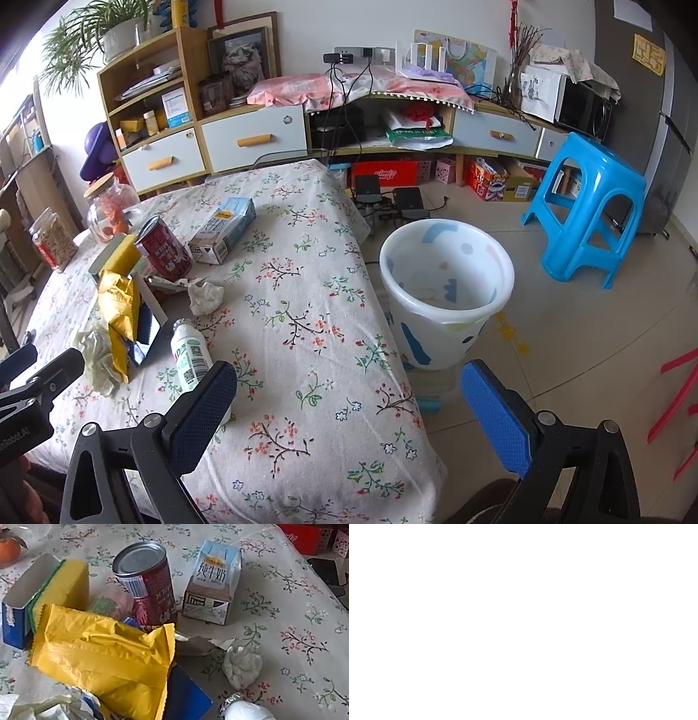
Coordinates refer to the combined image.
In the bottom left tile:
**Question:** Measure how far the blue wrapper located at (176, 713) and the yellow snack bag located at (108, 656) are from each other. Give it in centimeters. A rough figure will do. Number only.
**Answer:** 6

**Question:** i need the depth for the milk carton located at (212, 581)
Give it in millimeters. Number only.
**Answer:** 330

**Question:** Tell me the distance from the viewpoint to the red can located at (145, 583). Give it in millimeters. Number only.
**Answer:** 269

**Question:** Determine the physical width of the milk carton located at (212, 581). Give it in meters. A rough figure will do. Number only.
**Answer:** 0.05

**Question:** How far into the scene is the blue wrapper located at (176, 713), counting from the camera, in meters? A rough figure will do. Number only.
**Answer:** 0.23

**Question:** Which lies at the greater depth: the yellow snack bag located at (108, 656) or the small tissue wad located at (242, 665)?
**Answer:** small tissue wad

